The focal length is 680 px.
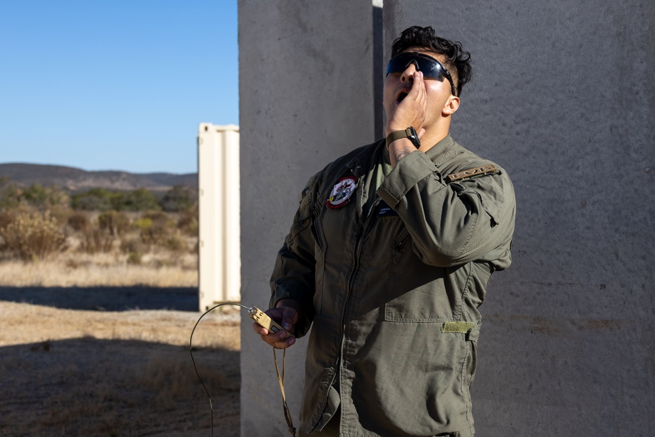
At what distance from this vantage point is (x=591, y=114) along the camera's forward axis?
2447 mm

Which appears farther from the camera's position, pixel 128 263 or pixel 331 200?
pixel 128 263

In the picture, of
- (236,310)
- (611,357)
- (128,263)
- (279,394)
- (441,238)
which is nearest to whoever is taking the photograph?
(441,238)

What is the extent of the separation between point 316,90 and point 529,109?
138 centimetres

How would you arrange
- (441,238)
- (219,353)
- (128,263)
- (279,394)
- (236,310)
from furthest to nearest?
(128,263), (236,310), (219,353), (279,394), (441,238)

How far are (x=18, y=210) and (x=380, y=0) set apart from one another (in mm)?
18807

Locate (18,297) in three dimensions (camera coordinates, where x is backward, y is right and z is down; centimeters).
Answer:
(-1120, -512, 130)

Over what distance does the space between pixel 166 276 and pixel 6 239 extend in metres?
4.70

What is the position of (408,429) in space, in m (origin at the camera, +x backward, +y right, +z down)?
(-1.80, 0.22, 0.56)

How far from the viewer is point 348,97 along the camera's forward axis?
138 inches

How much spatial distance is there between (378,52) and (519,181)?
1179 mm

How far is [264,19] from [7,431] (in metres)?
3.39

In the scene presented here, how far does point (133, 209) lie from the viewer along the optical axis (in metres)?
37.7

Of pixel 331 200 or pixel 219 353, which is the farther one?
pixel 219 353

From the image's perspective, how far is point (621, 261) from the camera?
239 centimetres

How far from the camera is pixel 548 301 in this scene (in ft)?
8.34

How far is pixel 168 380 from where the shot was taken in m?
6.12

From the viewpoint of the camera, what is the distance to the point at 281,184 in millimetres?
3814

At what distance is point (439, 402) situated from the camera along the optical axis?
1.81 metres

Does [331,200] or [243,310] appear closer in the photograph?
[331,200]

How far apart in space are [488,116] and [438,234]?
117 centimetres

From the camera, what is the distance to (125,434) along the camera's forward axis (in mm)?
4746

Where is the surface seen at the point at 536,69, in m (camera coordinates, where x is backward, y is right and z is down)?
(-2.56, 0.79, -0.56)
